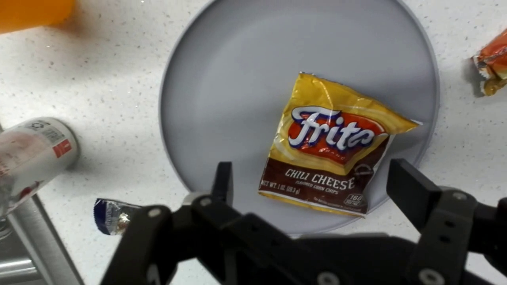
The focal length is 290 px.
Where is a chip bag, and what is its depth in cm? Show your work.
Position in the image: (324, 146)
Endpoints: (316, 209), (360, 94)
Size in the image = √((360 − 316)² + (209 − 94)²) = 123 px
Real size ≈ 13.0 cm
Distance from the camera = focal length × real size ÷ size in the image = 290 × 13.0 ÷ 123 = 30.7 cm
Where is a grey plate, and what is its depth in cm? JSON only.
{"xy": [222, 99], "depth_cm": 28.0}
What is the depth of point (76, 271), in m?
0.356
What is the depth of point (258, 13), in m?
0.251
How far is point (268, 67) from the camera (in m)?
0.270
